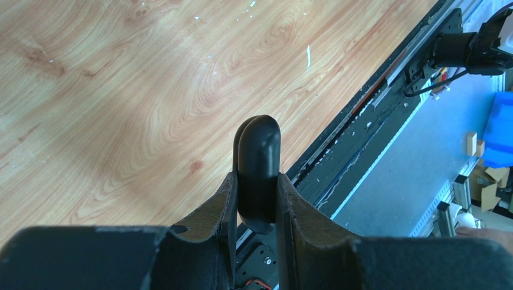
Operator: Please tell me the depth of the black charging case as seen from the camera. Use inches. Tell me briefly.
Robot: It's 5.2 inches away.
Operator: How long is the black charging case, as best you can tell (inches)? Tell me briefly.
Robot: I make the black charging case about 2.4 inches.
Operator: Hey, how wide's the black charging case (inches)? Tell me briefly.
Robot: 0.9 inches, roughly.
